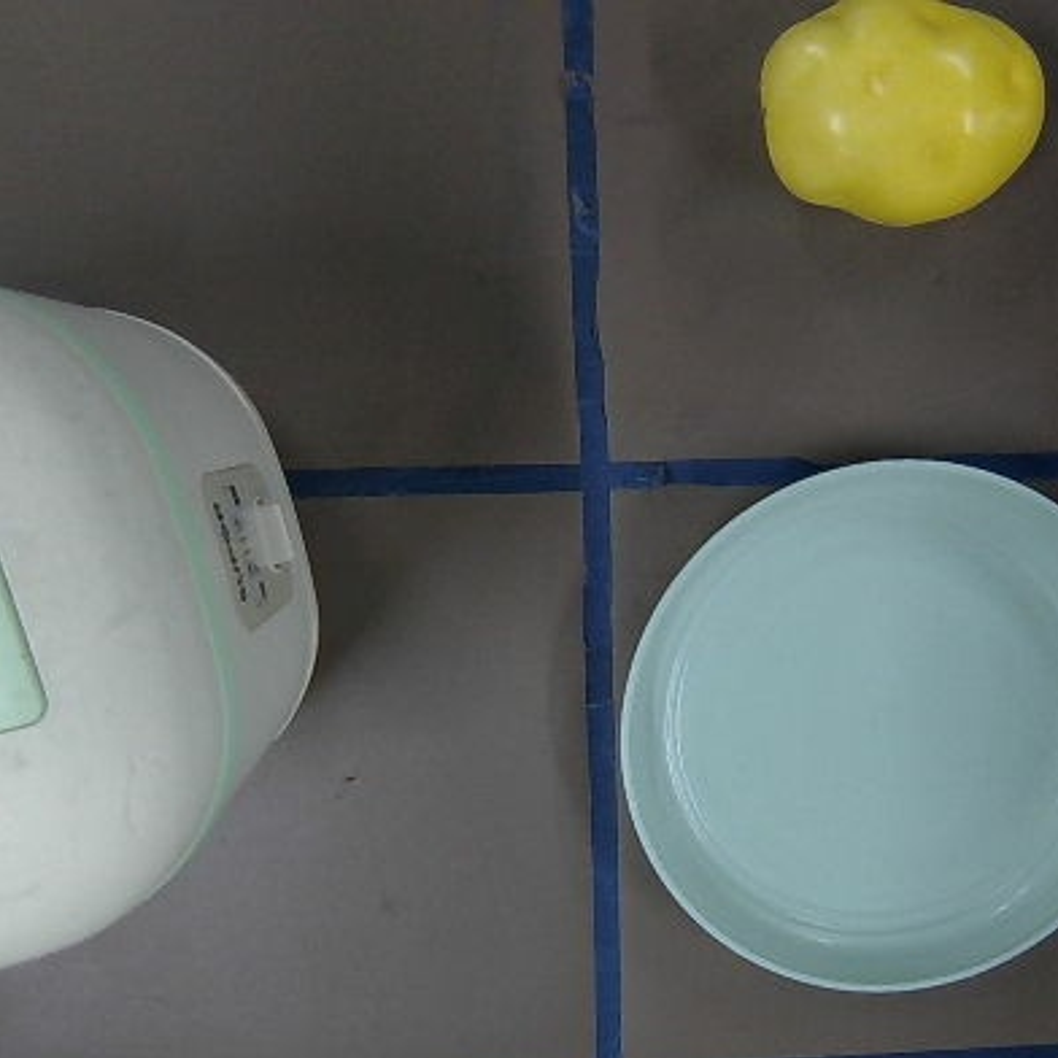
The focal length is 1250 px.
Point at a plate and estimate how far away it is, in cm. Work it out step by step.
Location: (894, 700)
Endpoints: (892, 462), (892, 989)
Apparent size = 989 - 462 = 527 px
Physical size: about 20.2 cm
Depth = focal length * physical size / apparent size = 1250 * 20.2 / 527 = 47.9 cm
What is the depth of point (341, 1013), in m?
0.486
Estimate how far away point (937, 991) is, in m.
0.506
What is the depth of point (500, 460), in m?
0.448
